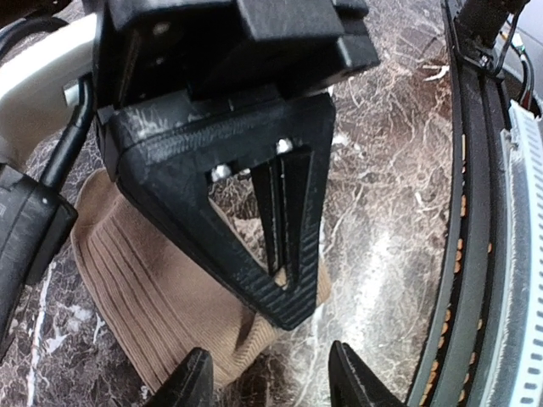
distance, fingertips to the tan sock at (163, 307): 7.2 cm
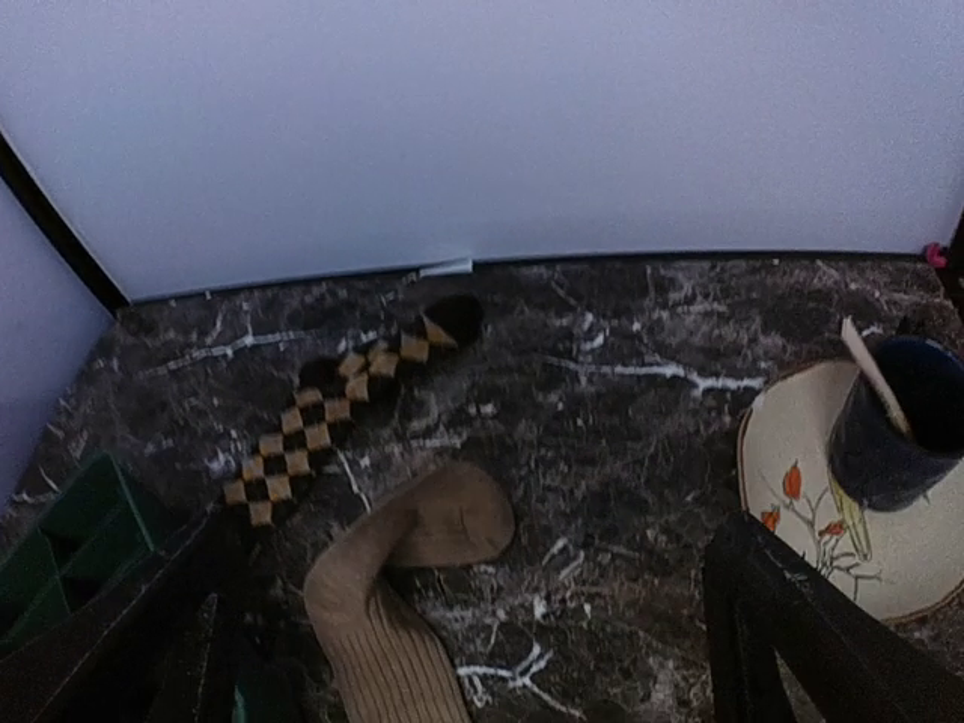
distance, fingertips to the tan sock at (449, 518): 26.4 cm
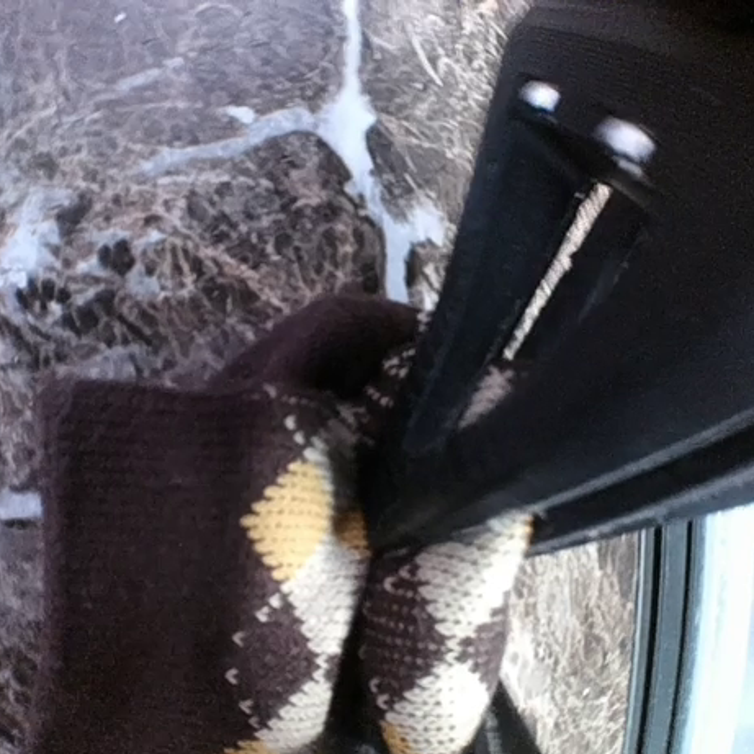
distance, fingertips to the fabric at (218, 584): 4.5 cm
